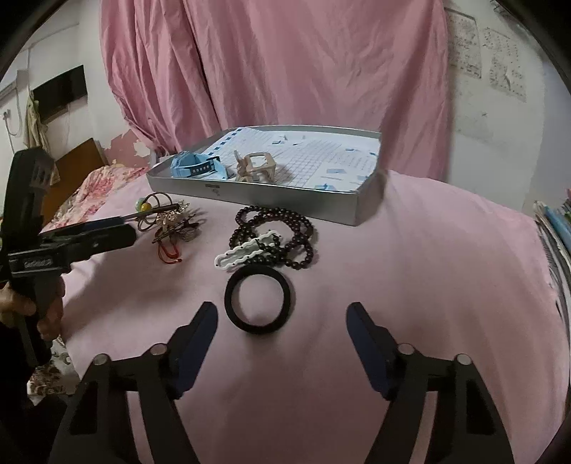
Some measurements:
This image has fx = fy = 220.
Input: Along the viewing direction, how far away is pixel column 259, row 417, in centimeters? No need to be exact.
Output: 9 cm.
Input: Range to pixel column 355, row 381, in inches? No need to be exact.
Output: 4 in.
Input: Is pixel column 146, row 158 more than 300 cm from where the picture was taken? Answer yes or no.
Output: No.
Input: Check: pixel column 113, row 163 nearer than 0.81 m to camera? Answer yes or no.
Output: No.
